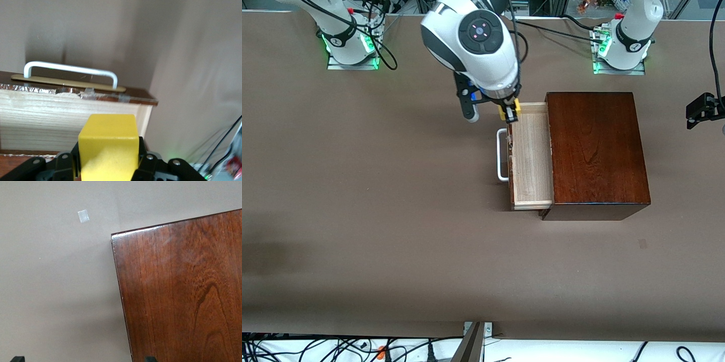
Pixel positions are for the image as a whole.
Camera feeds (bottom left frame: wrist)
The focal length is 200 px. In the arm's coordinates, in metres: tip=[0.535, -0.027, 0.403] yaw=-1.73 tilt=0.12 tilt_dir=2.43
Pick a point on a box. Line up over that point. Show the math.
Box: pixel (195, 304)
Spot straight below the gripper: (103, 279)
Gap right in the image ≈ 0.170 m
Gap up in the image ≈ -0.011 m
Image right, in the arm's axes = (cos(yaw), sin(yaw)) = (cos(-1.73), sin(-1.73)) = (-0.159, -0.987)
Image up, in the arm's axes = (-sin(yaw), cos(yaw)) = (0.987, -0.159)
Move = gap right × image right + gap up × image up = 0.170 × (-0.159, -0.987) + (-0.011) × (0.987, -0.159) = (-0.038, -0.166) m
Goal = tip + move = (0.535, -0.027) + (-0.038, -0.166) = (0.497, -0.193) m
Length of the move = √((-0.038)² + (-0.166)²) = 0.170 m
Already lined up (within 0.02 m)? 0.170 ≥ 0.02, so no
